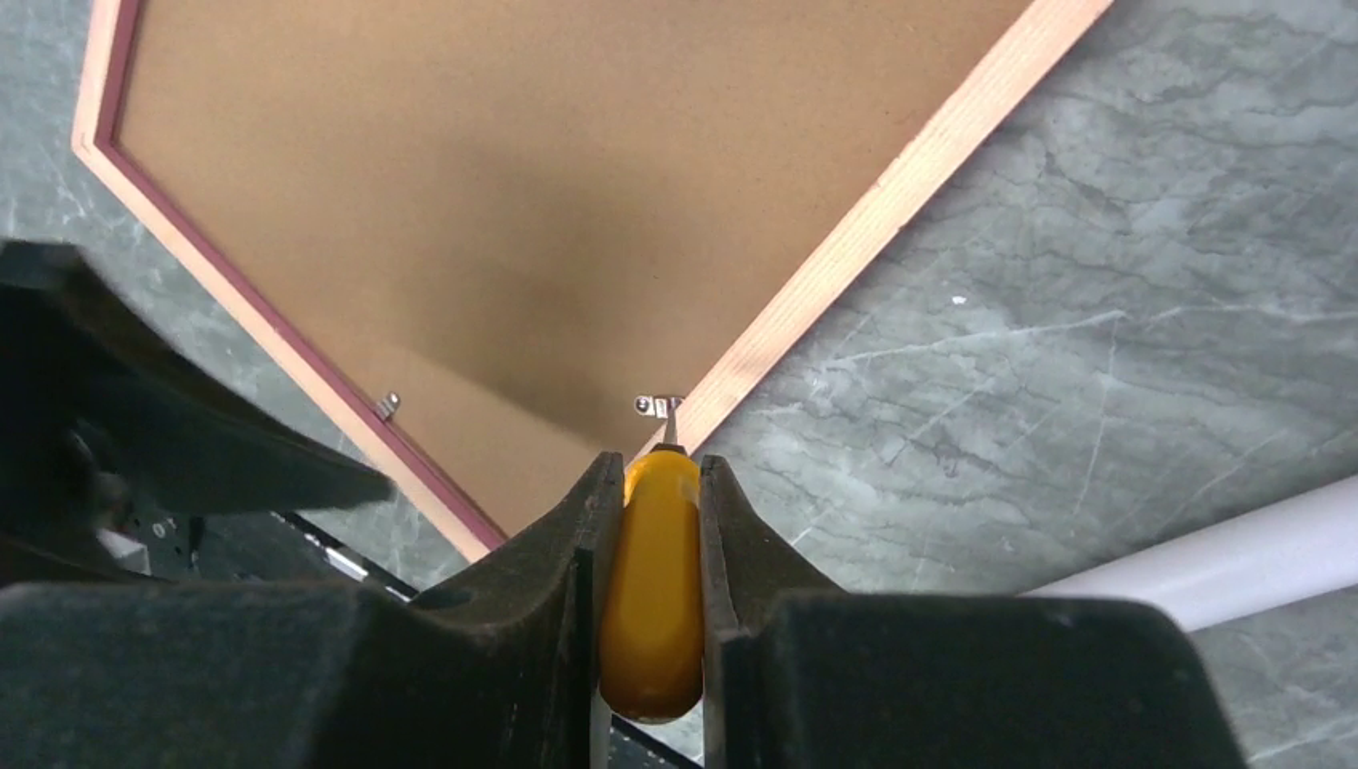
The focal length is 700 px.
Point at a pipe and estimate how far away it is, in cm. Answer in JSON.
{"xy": [1270, 559], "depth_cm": 19.1}
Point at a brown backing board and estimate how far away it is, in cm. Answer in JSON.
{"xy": [497, 199], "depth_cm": 27.4}
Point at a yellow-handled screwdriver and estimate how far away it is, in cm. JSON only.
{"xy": [652, 607], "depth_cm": 9.7}
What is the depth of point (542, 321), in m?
0.278
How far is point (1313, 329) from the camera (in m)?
0.190
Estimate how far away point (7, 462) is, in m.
0.180
